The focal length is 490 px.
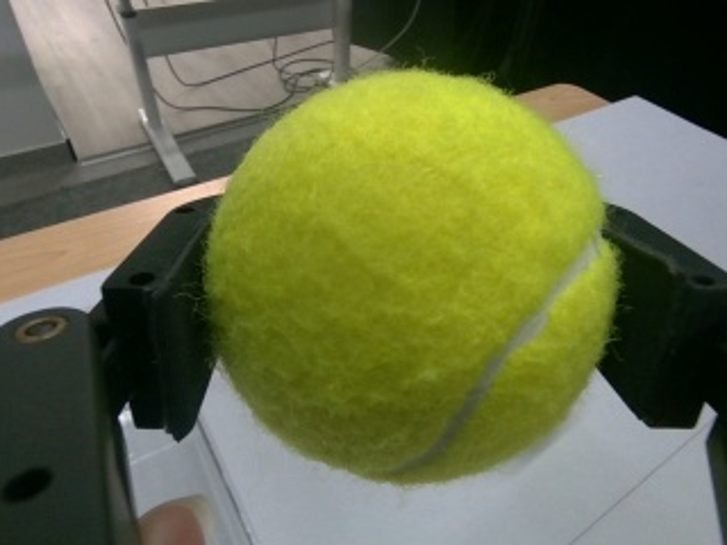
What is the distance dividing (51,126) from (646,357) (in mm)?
1828

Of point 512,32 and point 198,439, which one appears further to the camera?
point 512,32

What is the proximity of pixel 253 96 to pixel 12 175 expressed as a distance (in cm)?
93.8

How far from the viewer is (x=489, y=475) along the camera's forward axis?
25.3cm

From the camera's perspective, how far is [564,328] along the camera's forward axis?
0.071m

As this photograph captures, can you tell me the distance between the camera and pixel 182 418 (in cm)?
8.3

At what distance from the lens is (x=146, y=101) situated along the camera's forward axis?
1.665m

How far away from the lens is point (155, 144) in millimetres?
1649

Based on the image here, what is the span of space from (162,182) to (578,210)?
1657mm

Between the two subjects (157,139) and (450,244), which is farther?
(157,139)

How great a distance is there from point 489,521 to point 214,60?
2449 mm

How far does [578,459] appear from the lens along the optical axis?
0.263 meters

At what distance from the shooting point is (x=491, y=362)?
0.224 ft

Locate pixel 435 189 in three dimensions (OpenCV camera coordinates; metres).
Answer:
(0.010, -0.011, 0.067)

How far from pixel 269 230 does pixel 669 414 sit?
74mm

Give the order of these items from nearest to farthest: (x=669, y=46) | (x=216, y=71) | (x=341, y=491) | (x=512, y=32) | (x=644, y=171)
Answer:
(x=341, y=491)
(x=644, y=171)
(x=669, y=46)
(x=512, y=32)
(x=216, y=71)

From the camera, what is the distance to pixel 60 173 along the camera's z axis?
1.545 meters

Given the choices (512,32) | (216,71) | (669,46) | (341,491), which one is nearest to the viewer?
(341,491)

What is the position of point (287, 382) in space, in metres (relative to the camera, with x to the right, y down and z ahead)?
(-0.012, 0.017, 0.075)

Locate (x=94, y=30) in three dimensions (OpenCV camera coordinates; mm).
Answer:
(-1368, -1230, 2468)

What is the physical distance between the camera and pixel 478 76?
1.773 metres

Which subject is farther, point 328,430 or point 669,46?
point 669,46

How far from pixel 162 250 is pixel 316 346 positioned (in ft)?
0.116
